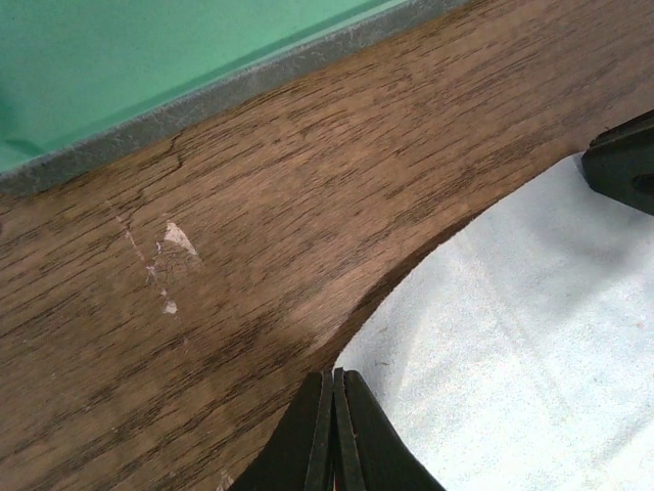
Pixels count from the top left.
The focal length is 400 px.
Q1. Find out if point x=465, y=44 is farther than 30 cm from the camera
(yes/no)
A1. no

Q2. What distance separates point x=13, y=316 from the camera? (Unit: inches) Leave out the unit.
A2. 3.7

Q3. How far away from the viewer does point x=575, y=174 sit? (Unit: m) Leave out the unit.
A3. 0.129

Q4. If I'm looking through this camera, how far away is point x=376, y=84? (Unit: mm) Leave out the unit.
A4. 118

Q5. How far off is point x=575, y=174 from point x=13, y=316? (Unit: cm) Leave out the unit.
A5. 16.4

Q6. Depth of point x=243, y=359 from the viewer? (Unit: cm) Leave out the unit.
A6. 10.5

